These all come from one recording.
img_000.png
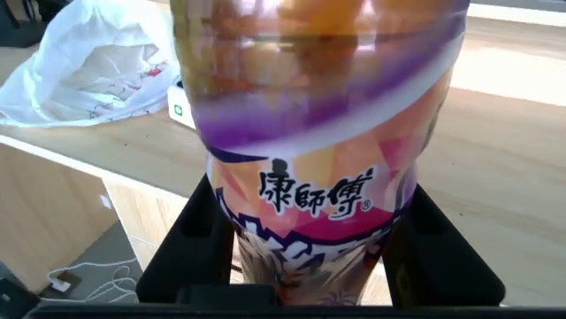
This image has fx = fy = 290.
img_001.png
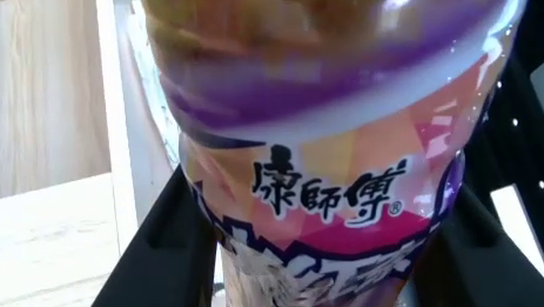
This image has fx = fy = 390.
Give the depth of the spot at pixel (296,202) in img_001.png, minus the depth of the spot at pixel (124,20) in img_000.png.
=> -52.2 centimetres
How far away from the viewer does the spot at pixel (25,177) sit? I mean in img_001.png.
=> 91.2 centimetres
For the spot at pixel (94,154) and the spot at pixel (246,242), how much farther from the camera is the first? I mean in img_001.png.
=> 83.3 centimetres
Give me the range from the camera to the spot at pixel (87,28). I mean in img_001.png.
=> 103.2 centimetres
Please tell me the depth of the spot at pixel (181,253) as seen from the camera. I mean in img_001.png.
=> 8.2 centimetres
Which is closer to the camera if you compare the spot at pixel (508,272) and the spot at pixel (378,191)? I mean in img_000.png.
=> the spot at pixel (378,191)
